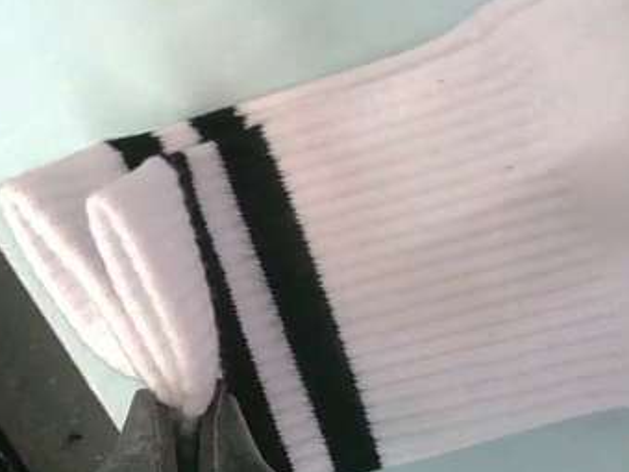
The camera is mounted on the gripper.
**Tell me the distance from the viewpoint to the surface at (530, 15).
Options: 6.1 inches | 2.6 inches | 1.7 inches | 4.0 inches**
6.1 inches

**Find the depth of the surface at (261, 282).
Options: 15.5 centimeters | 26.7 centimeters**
15.5 centimeters

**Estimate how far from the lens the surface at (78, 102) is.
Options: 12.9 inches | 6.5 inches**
6.5 inches

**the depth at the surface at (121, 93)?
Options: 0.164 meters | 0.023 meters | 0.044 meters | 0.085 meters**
0.164 meters

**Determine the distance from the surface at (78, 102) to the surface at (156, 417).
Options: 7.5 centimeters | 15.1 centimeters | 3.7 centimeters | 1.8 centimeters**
7.5 centimeters

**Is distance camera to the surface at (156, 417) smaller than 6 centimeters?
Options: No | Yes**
No

